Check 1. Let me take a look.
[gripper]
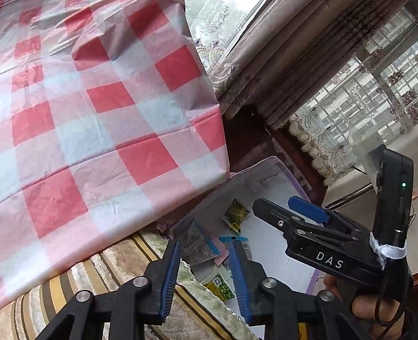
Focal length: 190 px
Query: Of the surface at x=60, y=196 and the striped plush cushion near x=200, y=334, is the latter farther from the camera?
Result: no
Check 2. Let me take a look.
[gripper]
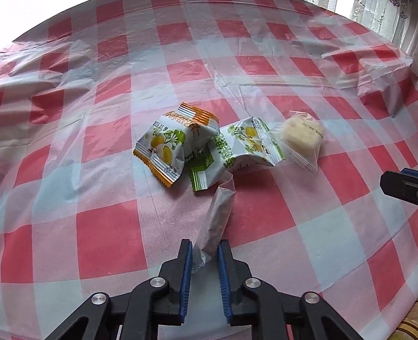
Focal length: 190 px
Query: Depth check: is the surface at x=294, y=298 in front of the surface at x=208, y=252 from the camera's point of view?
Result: yes
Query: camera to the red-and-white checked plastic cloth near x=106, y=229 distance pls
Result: about 5.0 inches
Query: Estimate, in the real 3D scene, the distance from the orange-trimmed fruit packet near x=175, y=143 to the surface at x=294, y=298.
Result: about 4.9 inches
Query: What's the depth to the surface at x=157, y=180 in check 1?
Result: about 7.9 inches
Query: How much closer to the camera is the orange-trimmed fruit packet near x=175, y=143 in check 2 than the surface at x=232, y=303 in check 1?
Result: 6.2 inches
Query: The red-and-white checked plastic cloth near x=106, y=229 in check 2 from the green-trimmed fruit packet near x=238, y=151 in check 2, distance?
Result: about 4.5 inches
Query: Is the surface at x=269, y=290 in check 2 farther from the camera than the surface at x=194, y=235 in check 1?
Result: no
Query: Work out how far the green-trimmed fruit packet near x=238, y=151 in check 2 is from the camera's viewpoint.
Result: about 5.6 inches
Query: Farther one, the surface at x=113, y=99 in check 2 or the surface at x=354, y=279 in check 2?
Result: the surface at x=113, y=99 in check 2
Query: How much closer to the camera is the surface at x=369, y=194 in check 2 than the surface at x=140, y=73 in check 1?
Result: 4.1 inches
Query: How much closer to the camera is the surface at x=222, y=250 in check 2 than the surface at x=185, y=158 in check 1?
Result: 5.1 inches
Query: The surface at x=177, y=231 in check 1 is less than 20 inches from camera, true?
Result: yes
